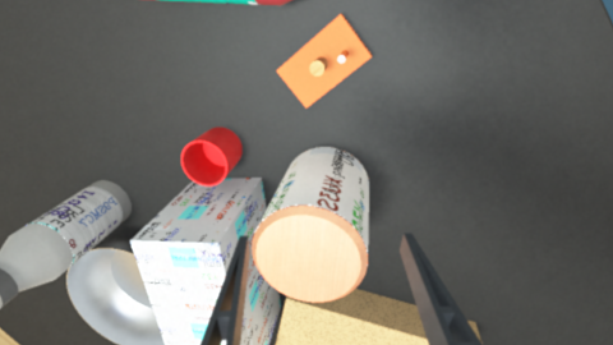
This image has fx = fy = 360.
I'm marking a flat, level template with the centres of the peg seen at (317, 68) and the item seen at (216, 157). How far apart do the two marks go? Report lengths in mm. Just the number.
118

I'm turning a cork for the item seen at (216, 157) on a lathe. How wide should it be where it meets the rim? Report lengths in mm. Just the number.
37

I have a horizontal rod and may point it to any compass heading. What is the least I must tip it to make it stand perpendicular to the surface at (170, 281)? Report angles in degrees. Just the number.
90

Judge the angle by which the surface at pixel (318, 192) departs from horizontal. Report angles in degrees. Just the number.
90

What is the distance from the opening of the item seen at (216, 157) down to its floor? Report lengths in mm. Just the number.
37

